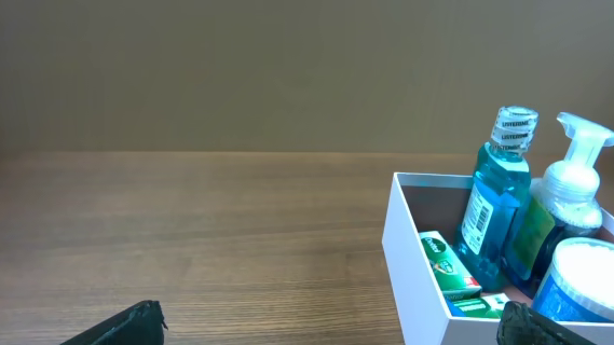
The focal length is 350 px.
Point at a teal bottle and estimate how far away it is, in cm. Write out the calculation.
Position in the image: (499, 197)
Endpoints: (472, 190), (523, 204)
Size in the image = √((523 - 472)² + (204 - 190)²) = 53 px
Real size ≈ 4.8 cm
Depth = focal length · real size / size in the image = 350 · 4.8 / 53 = 31.7 cm
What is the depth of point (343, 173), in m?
0.565
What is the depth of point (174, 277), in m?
0.342
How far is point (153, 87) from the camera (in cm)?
54.0
